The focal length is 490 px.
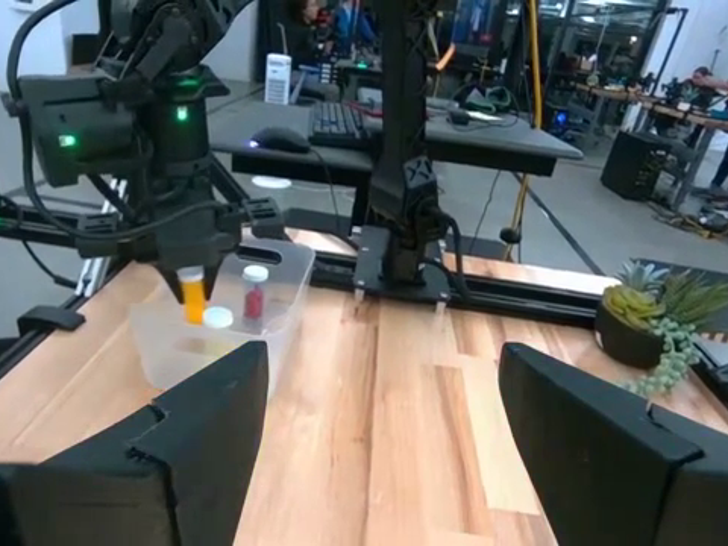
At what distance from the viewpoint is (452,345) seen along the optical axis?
58.0 cm

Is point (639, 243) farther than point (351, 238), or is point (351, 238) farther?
point (639, 243)

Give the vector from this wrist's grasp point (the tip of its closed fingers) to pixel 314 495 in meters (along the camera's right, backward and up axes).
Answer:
(-0.044, -0.259, -0.150)

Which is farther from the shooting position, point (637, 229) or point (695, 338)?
point (637, 229)

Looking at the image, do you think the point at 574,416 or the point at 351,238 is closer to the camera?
the point at 574,416

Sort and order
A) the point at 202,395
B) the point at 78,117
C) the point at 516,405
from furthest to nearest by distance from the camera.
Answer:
1. the point at 78,117
2. the point at 516,405
3. the point at 202,395

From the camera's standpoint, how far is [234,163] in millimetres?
999

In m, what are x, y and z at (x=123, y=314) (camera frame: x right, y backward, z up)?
(-0.269, -0.533, -0.047)

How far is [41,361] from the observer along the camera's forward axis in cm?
44.6

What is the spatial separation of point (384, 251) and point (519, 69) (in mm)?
938

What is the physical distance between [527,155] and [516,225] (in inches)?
17.25

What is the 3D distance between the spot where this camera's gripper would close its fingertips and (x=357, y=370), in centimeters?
40.9

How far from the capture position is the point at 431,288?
0.65 metres

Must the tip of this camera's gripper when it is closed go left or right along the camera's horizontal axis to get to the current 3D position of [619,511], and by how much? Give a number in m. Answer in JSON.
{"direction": "right", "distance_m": 0.030}

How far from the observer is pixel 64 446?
369mm

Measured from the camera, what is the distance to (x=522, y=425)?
9.6 centimetres

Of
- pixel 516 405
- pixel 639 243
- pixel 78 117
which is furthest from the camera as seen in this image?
pixel 639 243

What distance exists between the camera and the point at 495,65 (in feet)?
4.36

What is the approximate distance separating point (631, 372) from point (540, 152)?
59.2cm

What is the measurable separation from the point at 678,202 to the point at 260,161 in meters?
4.25

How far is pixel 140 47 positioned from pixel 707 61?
17.650ft

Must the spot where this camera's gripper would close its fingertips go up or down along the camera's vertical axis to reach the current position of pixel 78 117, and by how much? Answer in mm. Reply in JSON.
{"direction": "up", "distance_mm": 131}

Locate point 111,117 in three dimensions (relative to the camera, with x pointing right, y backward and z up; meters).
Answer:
(-0.187, -0.352, 0.115)

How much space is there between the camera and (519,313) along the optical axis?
0.66 m

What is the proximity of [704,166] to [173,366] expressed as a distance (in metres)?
5.24

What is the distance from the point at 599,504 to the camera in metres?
0.07

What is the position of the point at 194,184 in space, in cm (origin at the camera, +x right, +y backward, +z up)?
(-14.3, -40.7, 7.5)
